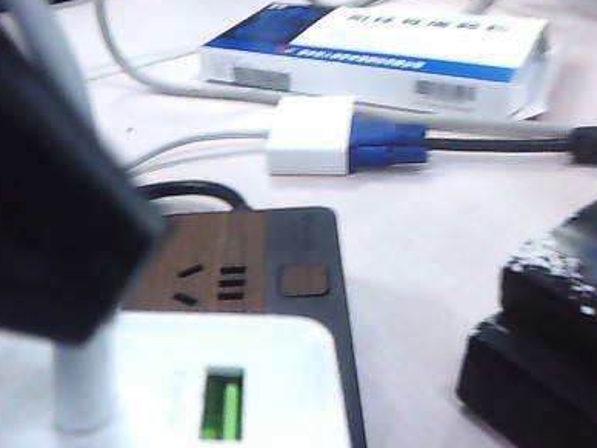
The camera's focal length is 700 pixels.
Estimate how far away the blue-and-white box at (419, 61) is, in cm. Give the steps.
True size ≈ 20.3 cm
Edge pixels: (202, 47), (547, 70)
Apparent size = √((547 − 202)² + (70 − 47)²) = 346 px
Distance = focal length × true size ÷ apparent size = 700 × 20.3 ÷ 346 = 41.1 cm
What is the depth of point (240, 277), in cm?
22.6
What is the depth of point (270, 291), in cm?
21.9
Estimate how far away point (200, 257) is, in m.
0.237
